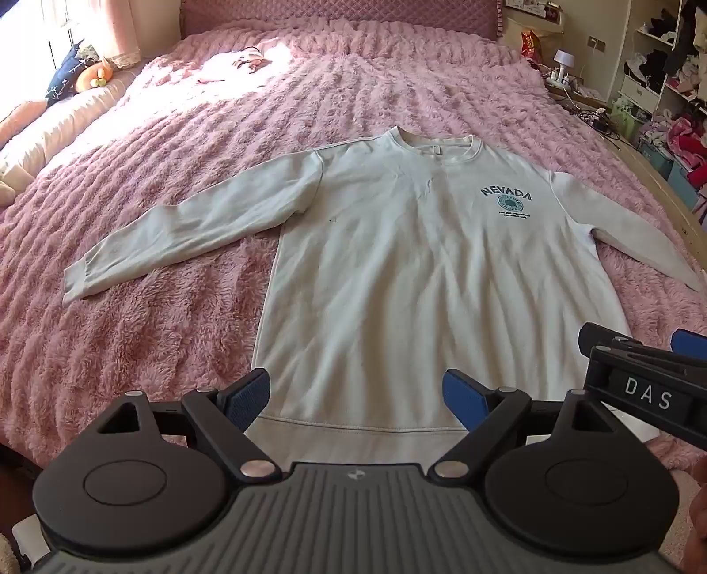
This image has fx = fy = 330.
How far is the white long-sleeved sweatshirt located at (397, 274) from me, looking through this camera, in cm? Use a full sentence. Along the camera's viewing axis, the white long-sleeved sweatshirt located at (397, 274) is 39.9 centimetres out.
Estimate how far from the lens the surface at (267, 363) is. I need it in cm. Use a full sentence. The z-distance from the camera to the surface at (267, 363) is 32.3 centimetres.
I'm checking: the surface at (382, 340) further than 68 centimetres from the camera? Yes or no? no
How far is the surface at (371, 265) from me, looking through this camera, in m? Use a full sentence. The range from the camera to the surface at (371, 265) is 0.402 metres.
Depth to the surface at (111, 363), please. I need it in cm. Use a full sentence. The camera sees the surface at (111, 363) at a depth of 31.0 centimetres.
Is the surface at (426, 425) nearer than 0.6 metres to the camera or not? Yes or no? yes
